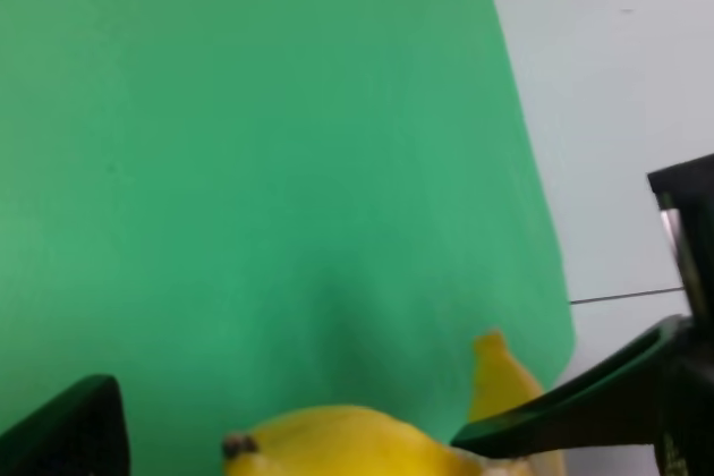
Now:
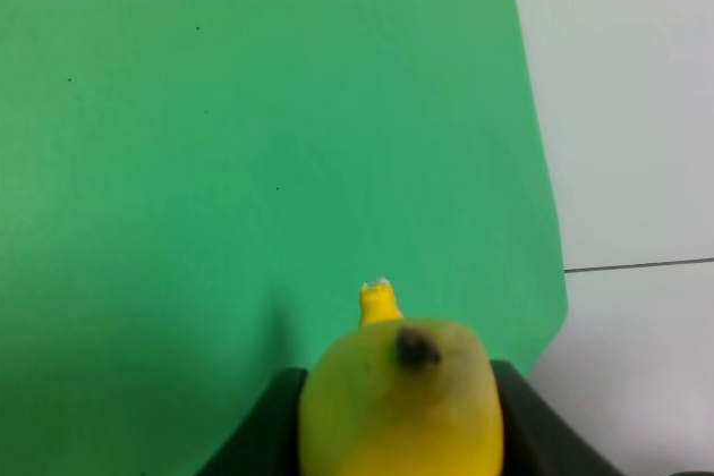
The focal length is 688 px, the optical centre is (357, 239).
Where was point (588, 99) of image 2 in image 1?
[590, 137]
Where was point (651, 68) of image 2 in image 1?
[648, 105]
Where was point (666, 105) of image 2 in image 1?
[666, 140]
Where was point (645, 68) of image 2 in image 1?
[642, 106]
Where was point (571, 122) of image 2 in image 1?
[575, 160]
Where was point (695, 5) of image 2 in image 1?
[686, 44]
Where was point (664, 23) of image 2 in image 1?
[658, 62]
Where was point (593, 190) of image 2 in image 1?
[600, 223]
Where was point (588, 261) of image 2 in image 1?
[600, 291]
